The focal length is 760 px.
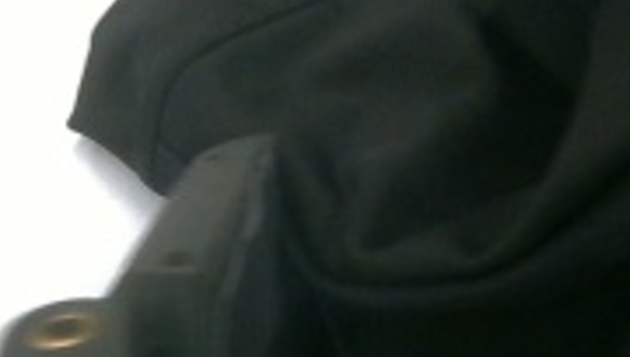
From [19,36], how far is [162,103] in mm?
46

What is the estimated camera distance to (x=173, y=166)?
5.74 inches

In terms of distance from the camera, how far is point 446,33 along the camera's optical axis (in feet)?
0.520

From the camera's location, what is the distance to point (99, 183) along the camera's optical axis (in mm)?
150

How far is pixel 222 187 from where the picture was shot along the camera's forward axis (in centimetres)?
8.9

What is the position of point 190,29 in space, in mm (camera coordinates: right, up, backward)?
(-26, 31, -161)

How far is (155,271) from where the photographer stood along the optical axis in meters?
0.074

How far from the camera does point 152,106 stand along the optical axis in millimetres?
149

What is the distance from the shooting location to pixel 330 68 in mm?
155

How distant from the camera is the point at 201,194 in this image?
88 mm

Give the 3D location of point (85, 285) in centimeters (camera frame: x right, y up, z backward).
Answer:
(-4.1, -1.9, -14.2)

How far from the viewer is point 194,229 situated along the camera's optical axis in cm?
8.1

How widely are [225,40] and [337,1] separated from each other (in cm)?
2.6

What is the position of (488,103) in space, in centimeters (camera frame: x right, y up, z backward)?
(3.5, 1.5, -14.8)
